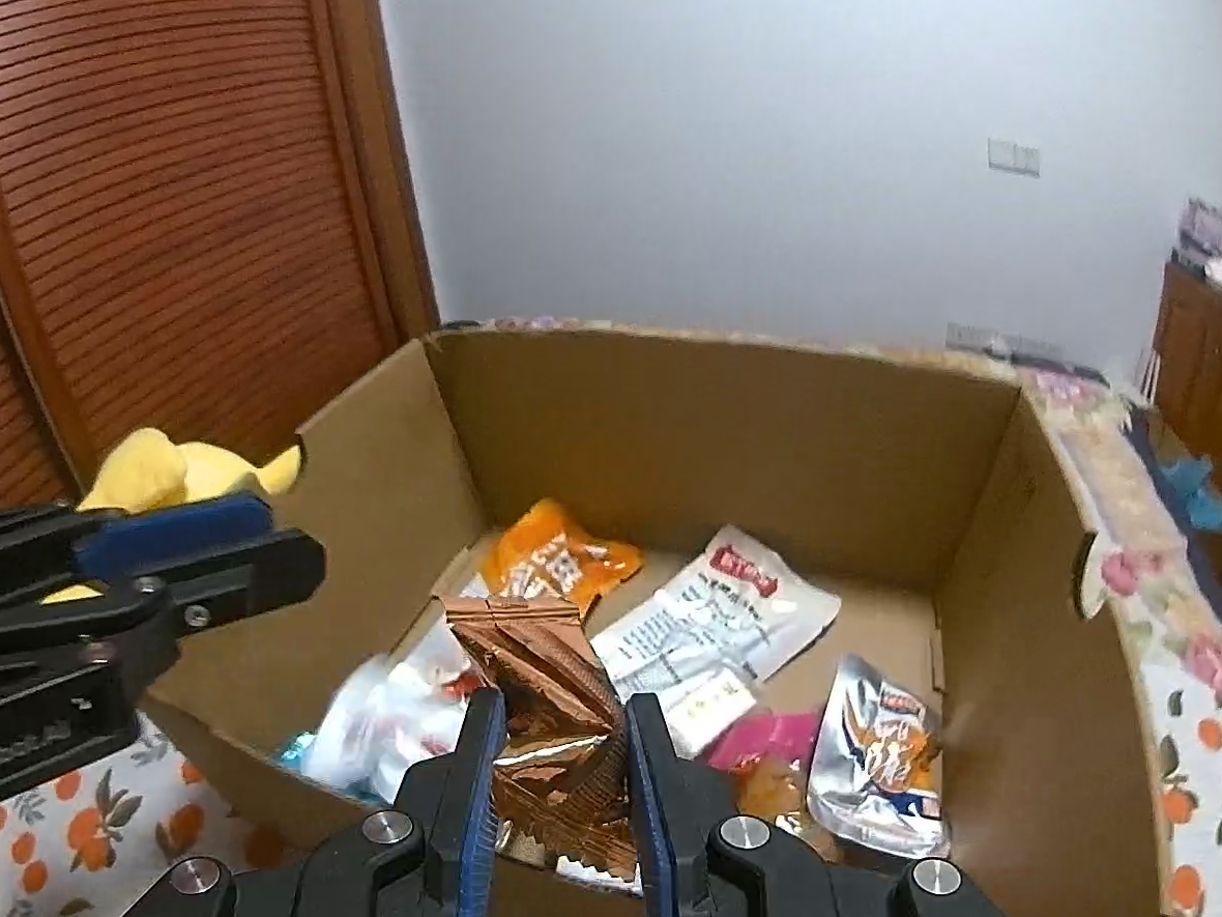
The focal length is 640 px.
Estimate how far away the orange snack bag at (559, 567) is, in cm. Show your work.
Real span ≈ 6.1 cm
Edges: (502, 535), (604, 593)
Span in the image = √((604 - 502)² + (593 - 535)²) = 117 px
Distance = focal length · real span / span in the image = 640 · 6.1 / 117 = 33.4 cm
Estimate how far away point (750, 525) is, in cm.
32.2
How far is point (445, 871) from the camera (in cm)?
7.1
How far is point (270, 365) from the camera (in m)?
0.950
